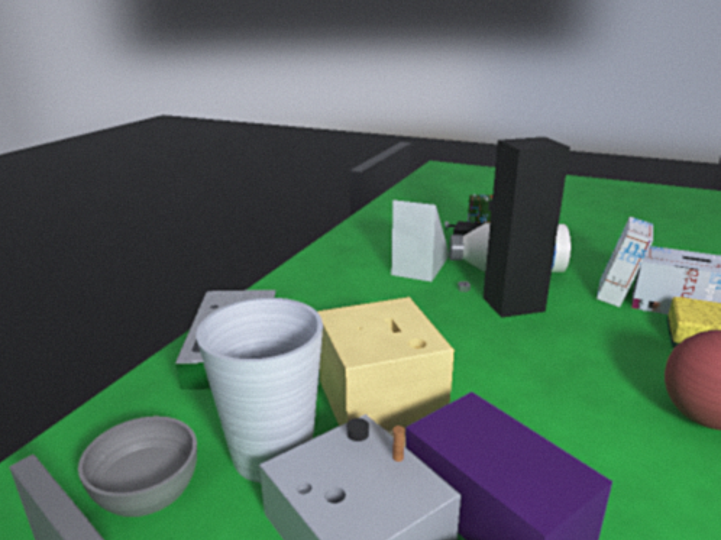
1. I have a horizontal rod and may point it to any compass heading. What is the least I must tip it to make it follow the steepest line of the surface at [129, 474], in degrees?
0
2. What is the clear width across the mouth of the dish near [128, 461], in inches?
3
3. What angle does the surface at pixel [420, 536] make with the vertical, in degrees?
0
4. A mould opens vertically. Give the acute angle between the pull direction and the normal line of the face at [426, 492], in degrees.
0
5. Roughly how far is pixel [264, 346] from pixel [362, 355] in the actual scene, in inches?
3
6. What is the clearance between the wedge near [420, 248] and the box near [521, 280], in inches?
3
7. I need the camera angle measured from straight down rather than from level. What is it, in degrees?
65
